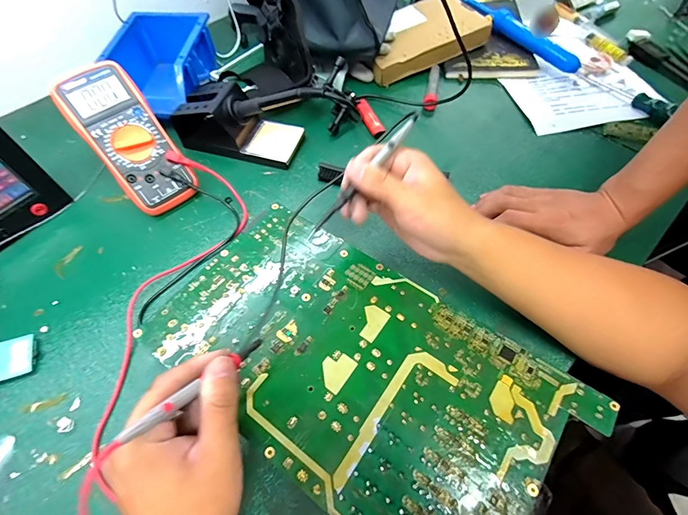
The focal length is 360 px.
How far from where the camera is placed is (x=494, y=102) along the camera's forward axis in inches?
21.78

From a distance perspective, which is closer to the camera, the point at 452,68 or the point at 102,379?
the point at 102,379

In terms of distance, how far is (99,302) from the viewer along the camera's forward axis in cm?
39.0

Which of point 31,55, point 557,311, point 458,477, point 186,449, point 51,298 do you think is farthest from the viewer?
point 31,55

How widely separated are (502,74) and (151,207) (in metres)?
0.552

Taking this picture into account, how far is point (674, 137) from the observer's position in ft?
1.114

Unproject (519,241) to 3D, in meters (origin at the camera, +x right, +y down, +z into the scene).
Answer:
(0.151, -0.014, 0.310)

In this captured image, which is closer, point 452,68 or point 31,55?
point 452,68

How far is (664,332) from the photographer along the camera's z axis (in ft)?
0.979

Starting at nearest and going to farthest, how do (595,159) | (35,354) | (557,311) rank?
(557,311) < (35,354) < (595,159)

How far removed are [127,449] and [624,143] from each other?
2.088 feet

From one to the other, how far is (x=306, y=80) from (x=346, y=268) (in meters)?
0.286

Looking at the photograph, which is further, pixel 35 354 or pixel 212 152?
pixel 212 152

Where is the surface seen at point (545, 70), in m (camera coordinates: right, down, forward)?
(0.323, -0.300, 0.579)

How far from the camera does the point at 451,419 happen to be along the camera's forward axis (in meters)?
0.290

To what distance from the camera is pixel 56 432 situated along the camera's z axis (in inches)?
12.72

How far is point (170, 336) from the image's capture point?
32.8 cm

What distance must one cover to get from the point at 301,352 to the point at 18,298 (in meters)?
0.330

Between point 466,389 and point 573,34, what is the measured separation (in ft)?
2.208

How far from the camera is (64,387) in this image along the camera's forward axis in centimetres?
34.5

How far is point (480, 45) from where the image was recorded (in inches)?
23.36

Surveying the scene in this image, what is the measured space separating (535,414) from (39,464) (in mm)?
418

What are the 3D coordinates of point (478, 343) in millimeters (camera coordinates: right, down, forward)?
(119, 77, 322)
